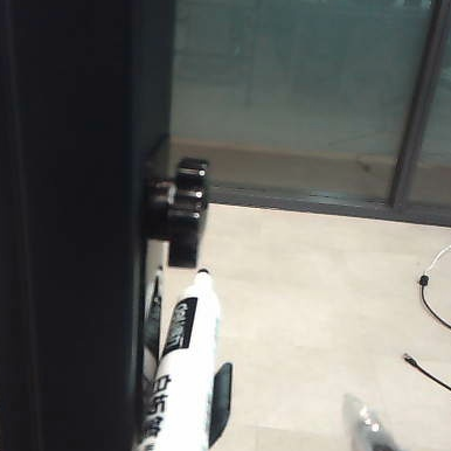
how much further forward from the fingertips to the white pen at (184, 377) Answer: 1.0 inches
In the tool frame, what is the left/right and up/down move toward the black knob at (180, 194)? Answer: right by 0.2 inches, then up by 1.3 inches
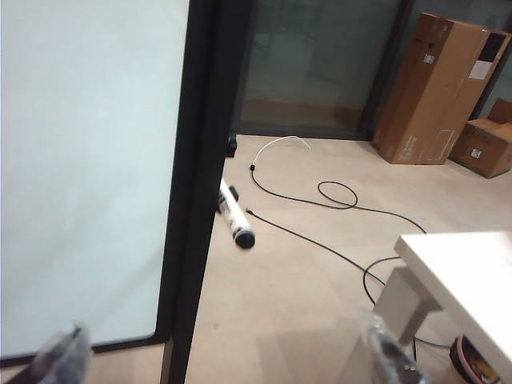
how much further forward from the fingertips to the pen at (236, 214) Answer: 6.6 inches
